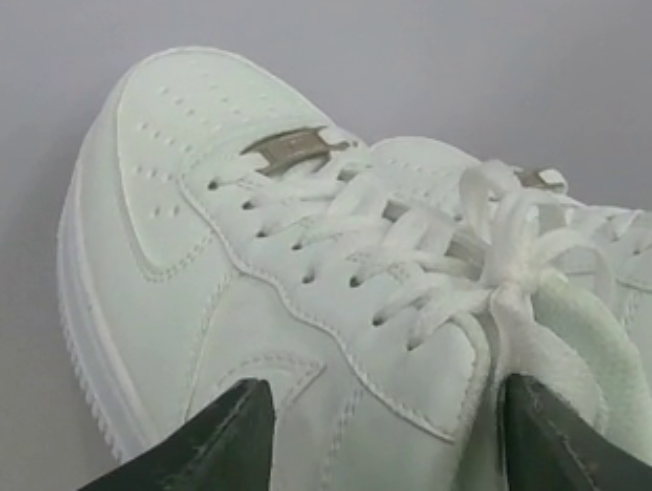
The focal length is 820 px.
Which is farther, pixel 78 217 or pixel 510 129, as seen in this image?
pixel 510 129

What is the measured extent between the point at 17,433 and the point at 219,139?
199 mm

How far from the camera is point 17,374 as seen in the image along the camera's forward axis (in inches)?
13.56

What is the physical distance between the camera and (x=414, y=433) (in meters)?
0.142

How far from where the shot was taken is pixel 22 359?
0.341m

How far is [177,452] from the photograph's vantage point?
0.105m

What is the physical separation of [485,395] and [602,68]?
0.893 feet

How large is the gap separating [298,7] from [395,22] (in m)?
0.040

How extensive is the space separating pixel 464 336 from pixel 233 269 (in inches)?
2.98

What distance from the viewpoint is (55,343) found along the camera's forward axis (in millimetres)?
342

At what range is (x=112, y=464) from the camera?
0.395 meters

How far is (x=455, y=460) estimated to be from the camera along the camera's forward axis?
136 mm

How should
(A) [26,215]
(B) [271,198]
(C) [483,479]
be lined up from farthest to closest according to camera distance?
(A) [26,215] → (B) [271,198] → (C) [483,479]

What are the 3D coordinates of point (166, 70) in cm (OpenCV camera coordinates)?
(-5.1, -5.6, 27.1)

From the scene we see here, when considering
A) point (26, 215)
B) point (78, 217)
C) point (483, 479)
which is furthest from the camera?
point (26, 215)

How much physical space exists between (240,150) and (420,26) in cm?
12.7

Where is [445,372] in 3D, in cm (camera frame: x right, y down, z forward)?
(2.1, 2.2, 14.2)

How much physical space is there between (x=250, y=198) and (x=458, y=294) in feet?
0.263

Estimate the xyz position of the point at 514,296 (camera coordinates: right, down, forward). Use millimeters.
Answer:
(34, 9, 147)

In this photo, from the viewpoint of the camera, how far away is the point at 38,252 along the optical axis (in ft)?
1.036

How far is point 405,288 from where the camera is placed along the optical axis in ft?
0.529

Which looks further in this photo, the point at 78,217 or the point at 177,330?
the point at 78,217

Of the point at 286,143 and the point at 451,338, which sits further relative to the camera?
the point at 286,143
